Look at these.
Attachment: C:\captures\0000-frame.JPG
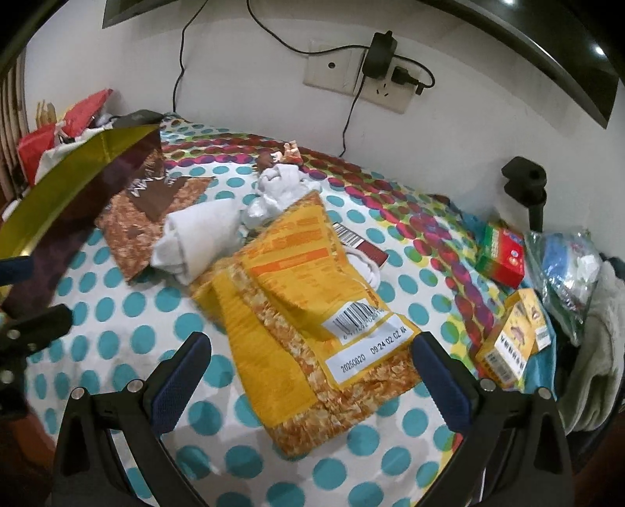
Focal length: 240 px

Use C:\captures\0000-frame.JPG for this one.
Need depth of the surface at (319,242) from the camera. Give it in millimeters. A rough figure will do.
Roughly 137 millimetres.
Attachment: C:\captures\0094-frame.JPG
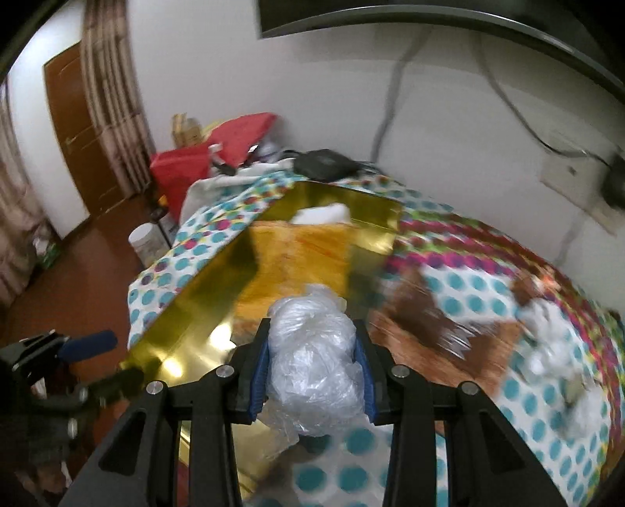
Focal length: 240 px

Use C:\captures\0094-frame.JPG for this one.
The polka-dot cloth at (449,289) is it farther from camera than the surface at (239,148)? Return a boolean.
False
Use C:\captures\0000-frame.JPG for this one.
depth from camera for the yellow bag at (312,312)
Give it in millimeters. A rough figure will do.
Depth: 115 millimetres.
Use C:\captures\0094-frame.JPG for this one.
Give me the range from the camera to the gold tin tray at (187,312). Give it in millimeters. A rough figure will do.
Around 217 millimetres.
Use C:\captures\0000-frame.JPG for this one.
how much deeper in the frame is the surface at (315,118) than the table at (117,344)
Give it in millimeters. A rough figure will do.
Estimated 216 millimetres.
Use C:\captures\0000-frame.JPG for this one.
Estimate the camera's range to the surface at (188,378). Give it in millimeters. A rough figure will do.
It's roughly 81 millimetres from the lens.
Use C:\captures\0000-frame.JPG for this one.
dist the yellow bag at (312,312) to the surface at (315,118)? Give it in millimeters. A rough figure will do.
The distance is about 358 millimetres.
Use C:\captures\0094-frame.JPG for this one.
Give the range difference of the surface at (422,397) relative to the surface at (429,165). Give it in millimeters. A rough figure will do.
Something like -294 millimetres.
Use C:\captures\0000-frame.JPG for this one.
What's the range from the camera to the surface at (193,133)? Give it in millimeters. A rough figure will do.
About 373 millimetres.
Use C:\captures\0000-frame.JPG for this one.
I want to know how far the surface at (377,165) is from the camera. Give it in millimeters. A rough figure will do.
Looks like 377 millimetres.
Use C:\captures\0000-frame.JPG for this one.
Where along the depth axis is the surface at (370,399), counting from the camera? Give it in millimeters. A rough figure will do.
104 millimetres, roughly.
